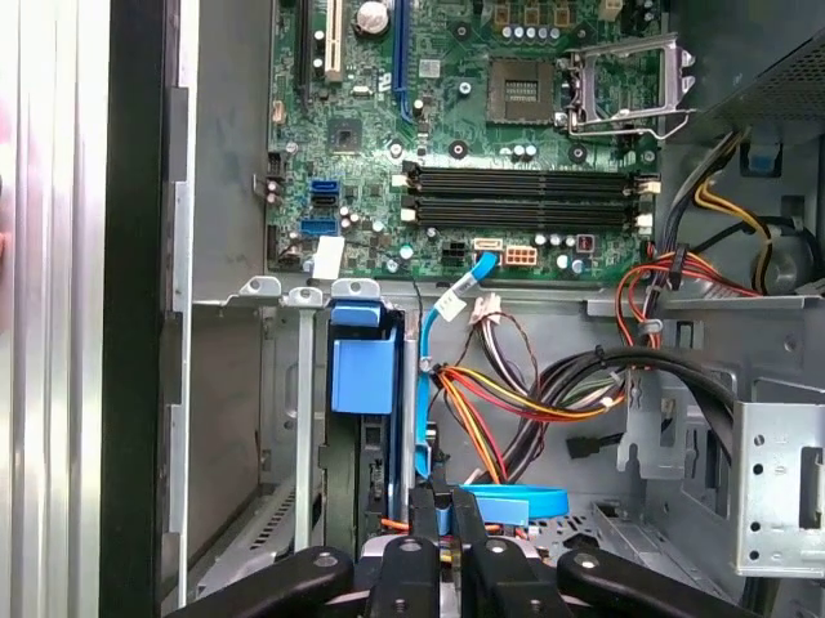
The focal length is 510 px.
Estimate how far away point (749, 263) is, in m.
0.326
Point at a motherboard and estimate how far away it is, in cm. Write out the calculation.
Pixel: (428, 147)
Opposite edges: (268, 142), (656, 142)
Span in the image = 656 − 268 = 388 px
Real span ≈ 24.3 cm
Depth = focal length × real span / span in the image = 510 × 24.3 / 388 = 31.9 cm
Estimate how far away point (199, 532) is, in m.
0.223
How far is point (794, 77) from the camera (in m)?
0.237
